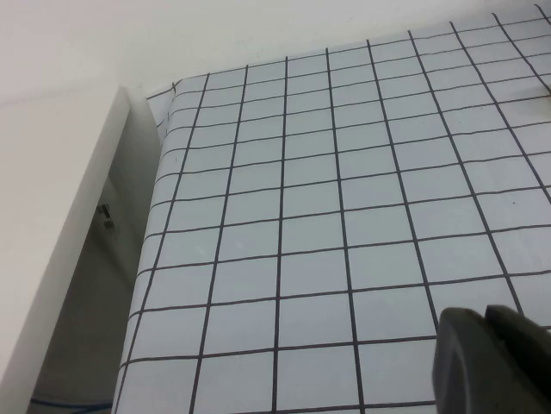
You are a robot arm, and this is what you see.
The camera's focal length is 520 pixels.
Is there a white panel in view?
Yes.
